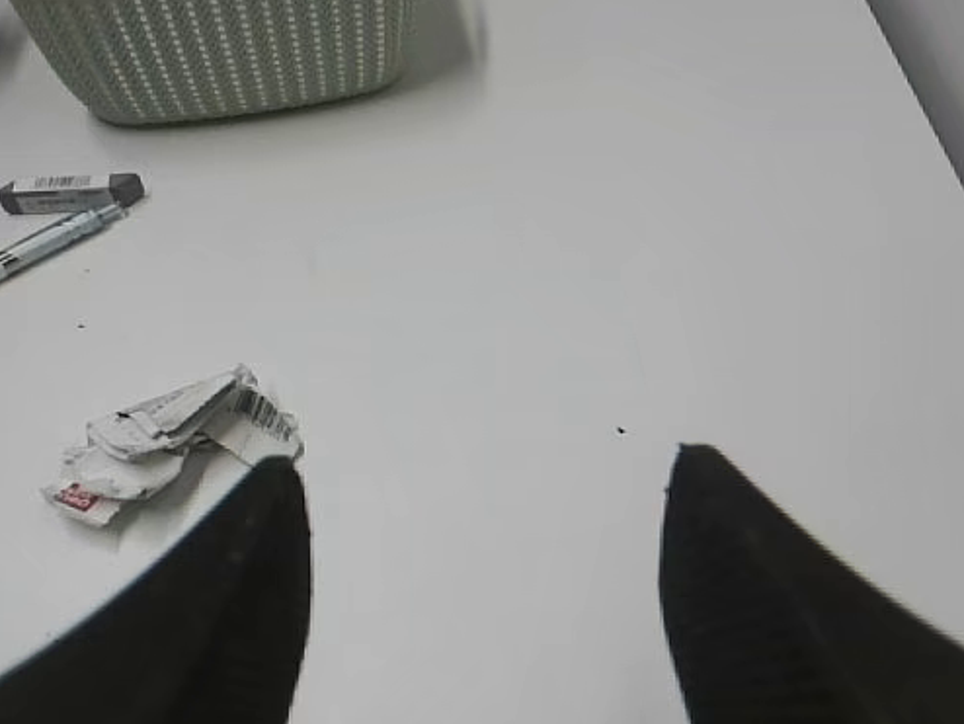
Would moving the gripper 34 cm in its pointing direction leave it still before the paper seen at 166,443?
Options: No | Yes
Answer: No
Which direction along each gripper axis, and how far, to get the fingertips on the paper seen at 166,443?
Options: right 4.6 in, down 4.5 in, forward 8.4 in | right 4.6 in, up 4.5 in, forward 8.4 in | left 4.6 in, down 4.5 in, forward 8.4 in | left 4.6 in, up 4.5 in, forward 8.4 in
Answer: left 4.6 in, down 4.5 in, forward 8.4 in
